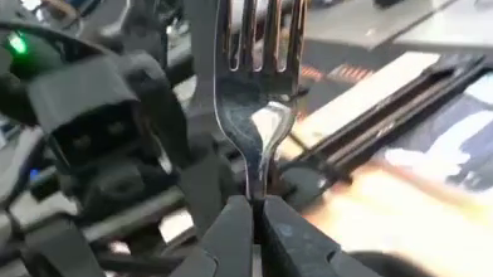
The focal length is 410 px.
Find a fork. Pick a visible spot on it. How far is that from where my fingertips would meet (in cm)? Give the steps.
Where the fingertips would meet: at (257, 210), depth ≈ 10.9 cm
Fork: at (255, 83), depth ≈ 10.4 cm
Forward = object depth − fingertip depth = 10.4 − 10.9 = -0.5 cm
Right of the fingertips ≈ -0.1 cm
Down from the fingertips ≈ -3.3 cm
Straight-line distance = √(forward² + right² + down²) = √((-0.5)² + (-0.1)² + (-3.3)²) = 3.3 cm
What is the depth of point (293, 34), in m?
0.11
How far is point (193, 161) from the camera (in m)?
0.23
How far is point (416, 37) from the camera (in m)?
2.86
